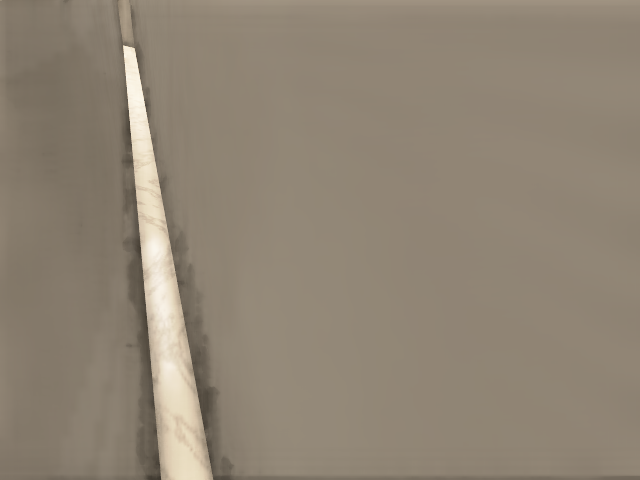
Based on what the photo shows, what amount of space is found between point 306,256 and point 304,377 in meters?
0.056

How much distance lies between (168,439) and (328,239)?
2.121ft

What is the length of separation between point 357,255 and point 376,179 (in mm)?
23

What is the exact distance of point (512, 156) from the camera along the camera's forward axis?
0.042 metres

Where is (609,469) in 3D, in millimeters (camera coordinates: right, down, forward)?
(40, 32, 36)

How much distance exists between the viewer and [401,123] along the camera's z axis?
59 millimetres

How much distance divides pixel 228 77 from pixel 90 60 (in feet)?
0.611

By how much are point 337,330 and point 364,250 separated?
0.033 metres

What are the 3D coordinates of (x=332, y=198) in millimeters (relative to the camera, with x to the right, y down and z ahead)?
(4, -13, 84)

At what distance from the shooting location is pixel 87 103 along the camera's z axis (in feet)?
0.651

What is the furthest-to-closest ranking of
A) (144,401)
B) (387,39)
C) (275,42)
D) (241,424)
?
(144,401), (241,424), (275,42), (387,39)

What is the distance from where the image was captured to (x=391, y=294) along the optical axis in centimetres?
6.7

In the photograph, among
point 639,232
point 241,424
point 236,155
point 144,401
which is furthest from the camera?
point 144,401

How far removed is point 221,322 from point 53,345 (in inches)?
7.29

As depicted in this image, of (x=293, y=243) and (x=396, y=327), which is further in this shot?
(x=293, y=243)

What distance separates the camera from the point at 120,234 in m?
0.308

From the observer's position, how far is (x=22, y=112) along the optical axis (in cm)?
8.3

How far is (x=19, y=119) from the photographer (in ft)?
0.262

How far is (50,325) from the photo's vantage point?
84 mm

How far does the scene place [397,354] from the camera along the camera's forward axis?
0.068m

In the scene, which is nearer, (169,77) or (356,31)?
(356,31)

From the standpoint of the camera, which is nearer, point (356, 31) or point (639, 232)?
point (639, 232)

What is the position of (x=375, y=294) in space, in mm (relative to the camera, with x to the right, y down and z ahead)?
(15, 15, 72)
